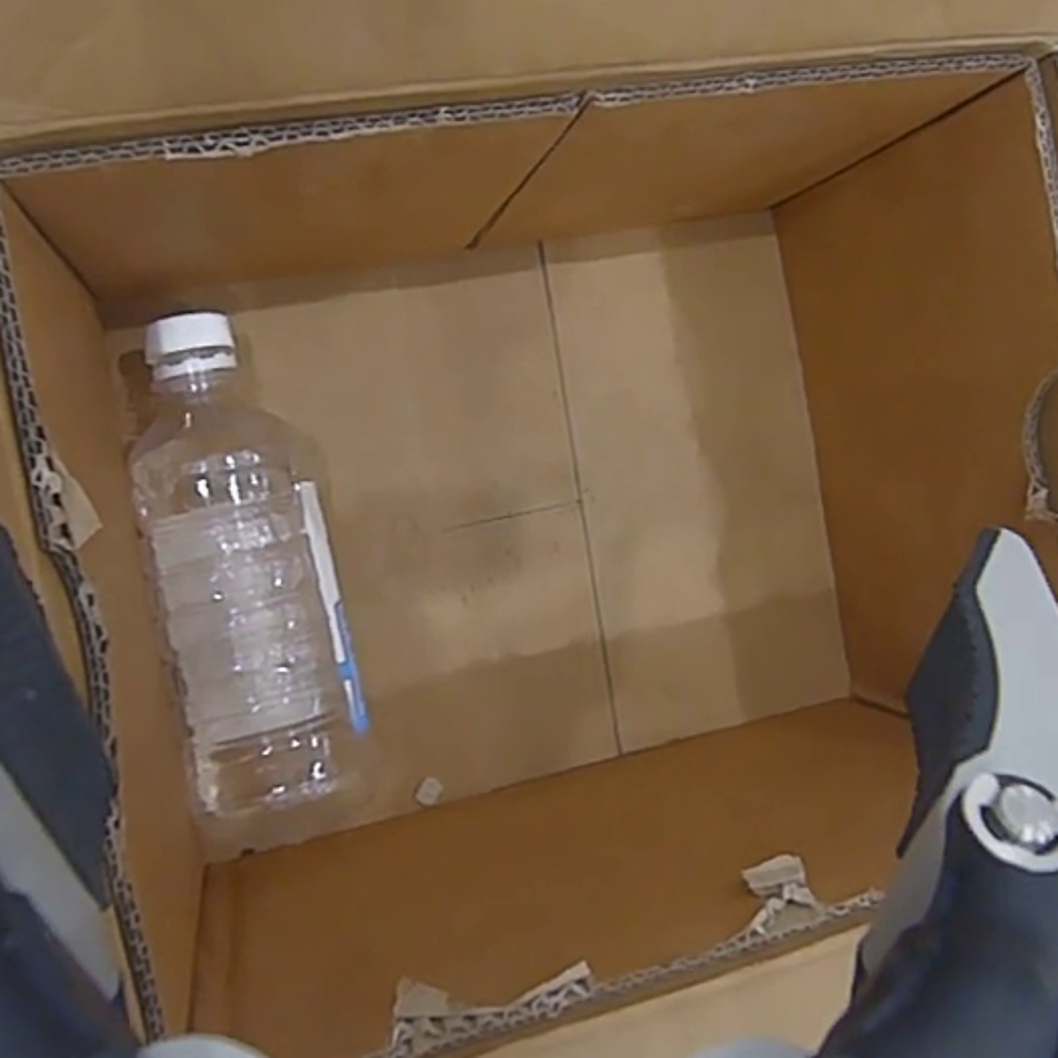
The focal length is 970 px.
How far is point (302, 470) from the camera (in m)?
0.348
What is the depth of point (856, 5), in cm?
24.5
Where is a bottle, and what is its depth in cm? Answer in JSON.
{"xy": [243, 575], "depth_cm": 32.6}
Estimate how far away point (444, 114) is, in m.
0.240
